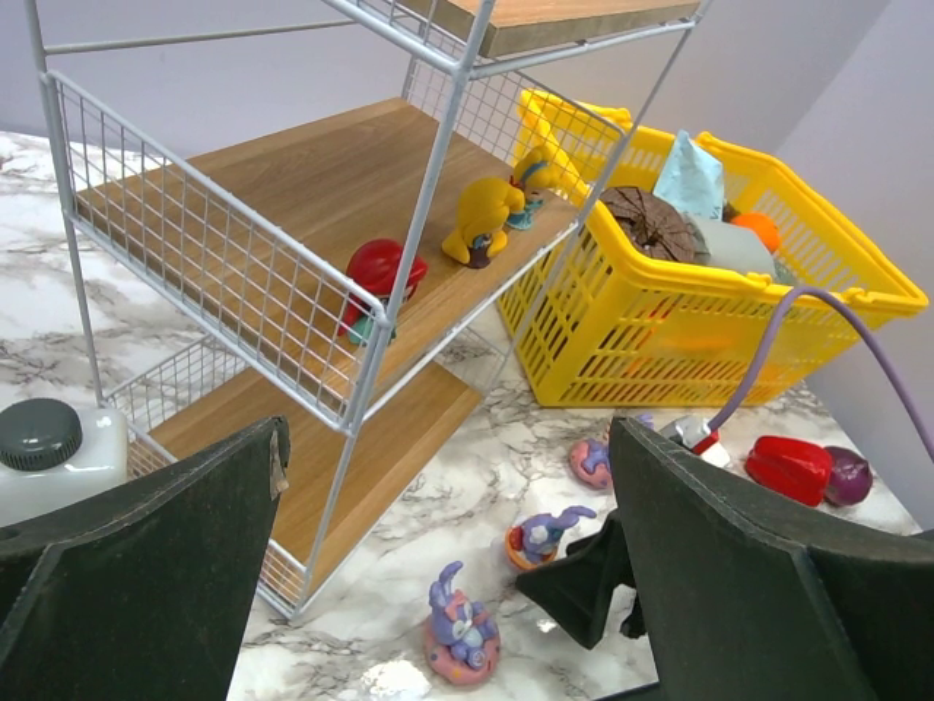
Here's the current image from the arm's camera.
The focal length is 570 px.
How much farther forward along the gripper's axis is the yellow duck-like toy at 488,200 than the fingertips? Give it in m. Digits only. 0.200
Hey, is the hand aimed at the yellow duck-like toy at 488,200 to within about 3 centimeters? No
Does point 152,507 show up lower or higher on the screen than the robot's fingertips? Lower
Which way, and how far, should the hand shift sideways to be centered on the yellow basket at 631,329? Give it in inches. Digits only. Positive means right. +6.4
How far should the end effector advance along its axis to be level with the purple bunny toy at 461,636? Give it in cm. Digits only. 3.0
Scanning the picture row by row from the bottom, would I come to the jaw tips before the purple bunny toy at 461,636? No
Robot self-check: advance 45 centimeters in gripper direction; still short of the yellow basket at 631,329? No
